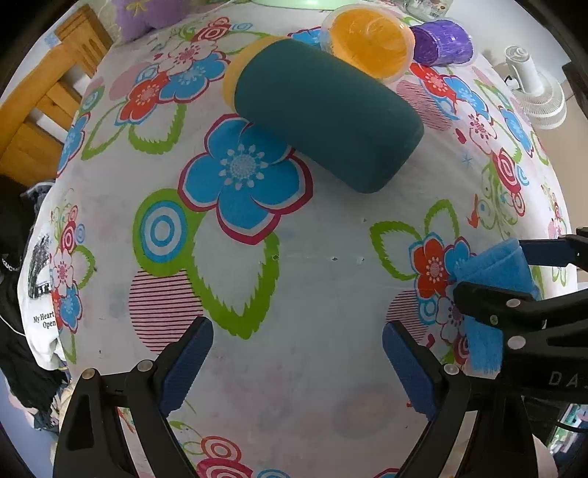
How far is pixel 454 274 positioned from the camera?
0.14 metres

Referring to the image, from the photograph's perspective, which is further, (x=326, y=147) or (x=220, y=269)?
(x=220, y=269)

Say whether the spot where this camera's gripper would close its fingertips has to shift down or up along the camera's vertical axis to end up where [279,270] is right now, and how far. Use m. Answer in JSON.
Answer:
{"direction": "up", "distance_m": 0.027}

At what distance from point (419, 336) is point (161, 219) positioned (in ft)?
0.62

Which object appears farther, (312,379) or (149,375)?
(312,379)

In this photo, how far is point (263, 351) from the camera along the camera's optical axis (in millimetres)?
125

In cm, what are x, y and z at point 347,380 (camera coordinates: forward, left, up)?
(12.4, -3.2, -7.8)

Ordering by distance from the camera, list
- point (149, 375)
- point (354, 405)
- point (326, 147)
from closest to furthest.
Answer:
point (149, 375)
point (326, 147)
point (354, 405)

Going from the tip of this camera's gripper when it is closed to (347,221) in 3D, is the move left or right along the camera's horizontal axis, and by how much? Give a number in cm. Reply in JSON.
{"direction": "right", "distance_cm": 3.1}

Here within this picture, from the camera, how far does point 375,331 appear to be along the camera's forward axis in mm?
128

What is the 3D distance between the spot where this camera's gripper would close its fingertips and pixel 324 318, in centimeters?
1.7

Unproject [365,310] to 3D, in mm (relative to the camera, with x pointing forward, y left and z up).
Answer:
(130, -42, -33)

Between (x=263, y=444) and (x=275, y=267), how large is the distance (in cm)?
12.6

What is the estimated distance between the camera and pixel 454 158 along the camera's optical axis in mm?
145

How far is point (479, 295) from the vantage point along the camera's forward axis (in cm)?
8.7

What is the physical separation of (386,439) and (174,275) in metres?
0.19

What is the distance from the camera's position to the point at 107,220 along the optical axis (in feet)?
0.42

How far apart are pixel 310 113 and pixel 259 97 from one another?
0.03 meters

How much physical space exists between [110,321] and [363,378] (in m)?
0.18

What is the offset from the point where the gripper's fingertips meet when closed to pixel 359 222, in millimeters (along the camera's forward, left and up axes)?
(5, -39, 56)

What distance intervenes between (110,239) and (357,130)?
17.8 centimetres

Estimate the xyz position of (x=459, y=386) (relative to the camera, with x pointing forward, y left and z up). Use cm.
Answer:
(5.3, -5.6, -4.5)

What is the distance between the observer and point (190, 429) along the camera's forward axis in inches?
4.51

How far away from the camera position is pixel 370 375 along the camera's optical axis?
0.411 ft

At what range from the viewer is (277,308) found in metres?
0.13

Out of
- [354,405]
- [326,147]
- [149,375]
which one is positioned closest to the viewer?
[149,375]
